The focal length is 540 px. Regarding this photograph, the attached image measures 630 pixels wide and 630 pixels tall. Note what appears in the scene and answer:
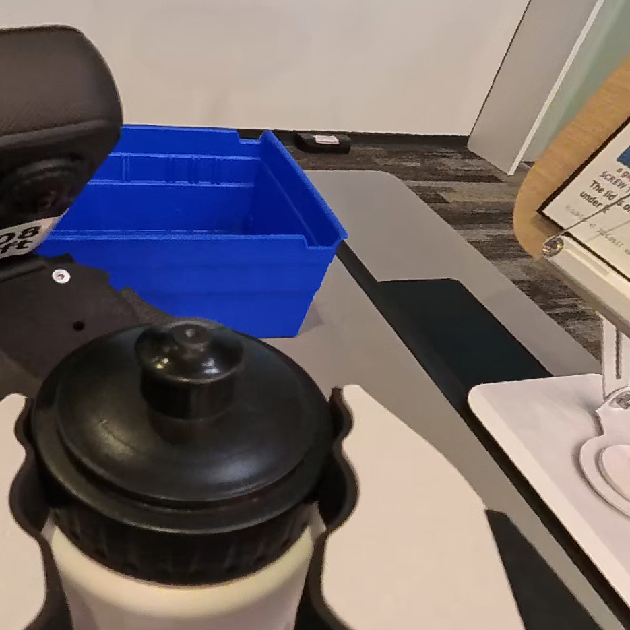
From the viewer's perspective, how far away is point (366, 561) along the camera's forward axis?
0.079 m

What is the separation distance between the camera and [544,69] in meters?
3.315

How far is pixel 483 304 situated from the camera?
2.025ft

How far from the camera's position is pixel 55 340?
0.164 metres

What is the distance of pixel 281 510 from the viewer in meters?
0.096

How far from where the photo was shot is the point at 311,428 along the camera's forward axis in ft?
0.363

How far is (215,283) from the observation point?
0.421m

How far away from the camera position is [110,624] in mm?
97
